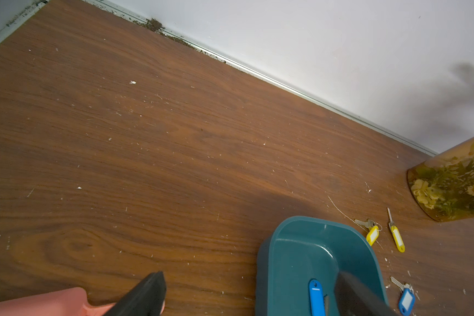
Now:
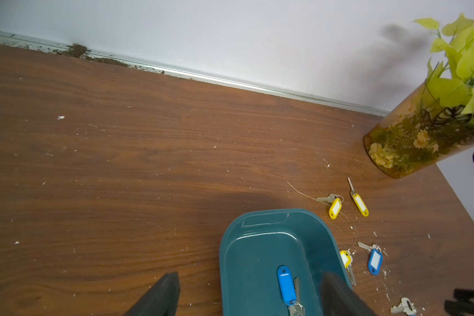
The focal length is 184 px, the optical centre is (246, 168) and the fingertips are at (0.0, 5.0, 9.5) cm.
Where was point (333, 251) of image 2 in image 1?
[375, 277]
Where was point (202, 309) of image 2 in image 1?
[233, 301]
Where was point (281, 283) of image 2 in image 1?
[311, 296]
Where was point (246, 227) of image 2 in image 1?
[289, 230]
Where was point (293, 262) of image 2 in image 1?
[326, 279]
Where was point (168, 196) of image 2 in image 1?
[216, 180]
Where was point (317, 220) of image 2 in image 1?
[364, 242]
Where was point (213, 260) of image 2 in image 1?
[249, 254]
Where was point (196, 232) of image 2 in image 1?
[237, 222]
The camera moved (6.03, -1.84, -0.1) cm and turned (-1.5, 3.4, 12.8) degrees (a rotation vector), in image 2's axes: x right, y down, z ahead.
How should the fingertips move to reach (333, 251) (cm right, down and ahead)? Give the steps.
Same point in image 1: (375, 277)
Lens distortion: small
With the camera's turn undone = (375, 277) rotated by (1.5, -3.4, -12.8) degrees = (377, 238)
Parallax in x = 377 - 333 = 44 px
Pixels from centre = 377 - 246 = 131 px
Depth = (focal length * move right - pixels from centre * move ahead) / parallax = (184 * 6.03 - 131 * (-0.1)) / 44 = (1109.52 - (-13.1)) / 44 = 1122.62 / 44 = 25.5 cm
Right of the camera ≈ 12.1 cm
Down from the camera ≈ 10.7 cm
From the fingertips = (right, down, depth) - fingertips = (12.1, 10.7, 25.5) - (0.0, 5.0, 9.5) = (12.1, 5.7, 16.0) cm
Between the fingers? no
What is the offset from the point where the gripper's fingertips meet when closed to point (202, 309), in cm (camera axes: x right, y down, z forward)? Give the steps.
Same point in image 1: (233, 301)
Lens distortion: small
With the camera's turn undone = (233, 301) rotated by (1.5, -3.4, -12.8) degrees = (251, 295)
Parallax in x = 251 - 202 = 49 px
Pixels from centre = 251 - 246 = 5 px
Depth = (focal length * move right - pixels from centre * move ahead) / parallax = (184 * 6.03 - 5 * (-0.1)) / 49 = (1109.52 - (-0.5)) / 49 = 1110.02 / 49 = 22.7 cm
Right of the camera ≈ -5.4 cm
Down from the camera ≈ 16.3 cm
From the fingertips = (right, down, depth) - fingertips = (-5.4, 16.3, 22.7) - (0.0, 5.0, 9.5) = (-5.4, 11.3, 13.2) cm
Between the fingers? no
